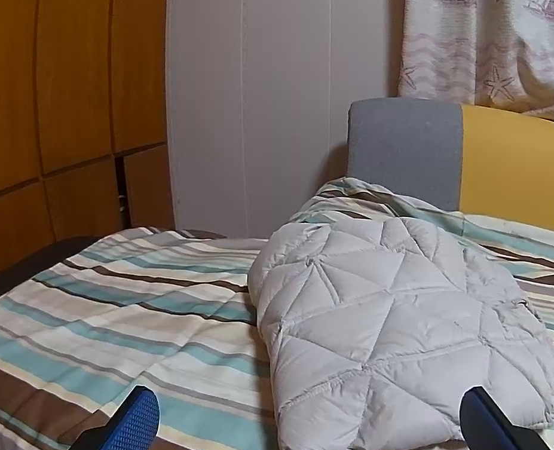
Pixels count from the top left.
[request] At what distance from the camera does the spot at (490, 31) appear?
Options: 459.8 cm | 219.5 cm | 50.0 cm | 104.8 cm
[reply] 104.8 cm
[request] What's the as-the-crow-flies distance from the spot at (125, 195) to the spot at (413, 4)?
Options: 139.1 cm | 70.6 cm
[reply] 139.1 cm
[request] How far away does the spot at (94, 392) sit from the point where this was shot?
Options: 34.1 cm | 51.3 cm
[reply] 34.1 cm
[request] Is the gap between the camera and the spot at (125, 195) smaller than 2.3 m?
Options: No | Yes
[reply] Yes
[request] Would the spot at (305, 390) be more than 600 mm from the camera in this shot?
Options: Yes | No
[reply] No
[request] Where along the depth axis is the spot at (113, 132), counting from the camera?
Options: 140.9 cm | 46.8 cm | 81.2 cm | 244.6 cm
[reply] 140.9 cm
